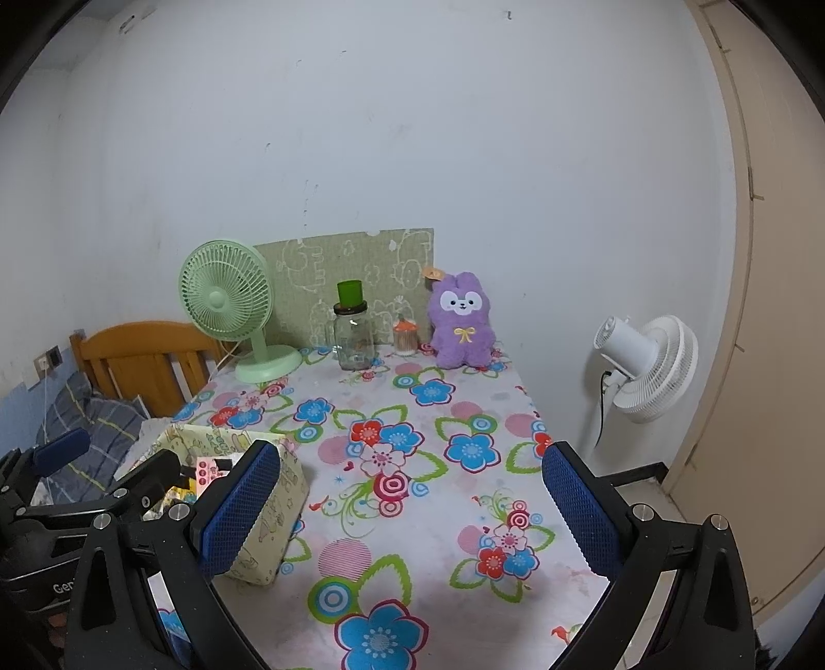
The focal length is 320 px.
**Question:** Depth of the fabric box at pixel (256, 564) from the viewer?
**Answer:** About 22.7cm from the camera.

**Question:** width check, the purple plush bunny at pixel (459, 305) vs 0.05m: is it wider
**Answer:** Yes

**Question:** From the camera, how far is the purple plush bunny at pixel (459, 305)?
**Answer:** Its depth is about 67.5cm.

